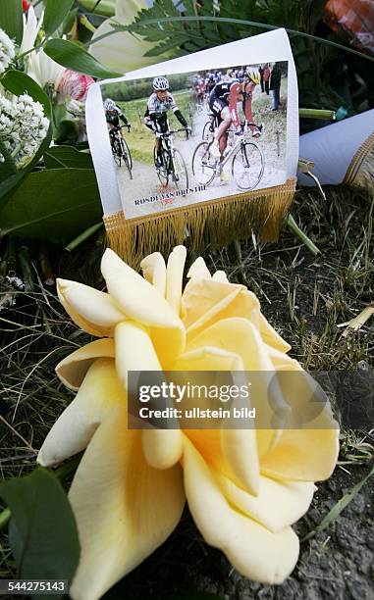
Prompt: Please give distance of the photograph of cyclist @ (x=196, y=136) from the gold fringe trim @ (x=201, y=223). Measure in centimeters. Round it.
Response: 7

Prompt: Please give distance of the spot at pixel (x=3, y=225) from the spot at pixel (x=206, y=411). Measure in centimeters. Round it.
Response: 29

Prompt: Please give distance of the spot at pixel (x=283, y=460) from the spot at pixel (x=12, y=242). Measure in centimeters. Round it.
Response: 35

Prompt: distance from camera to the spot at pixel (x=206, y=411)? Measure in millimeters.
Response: 579

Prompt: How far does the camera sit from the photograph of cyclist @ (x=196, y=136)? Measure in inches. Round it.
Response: 31

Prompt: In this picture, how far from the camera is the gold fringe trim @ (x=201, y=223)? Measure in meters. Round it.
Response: 0.82

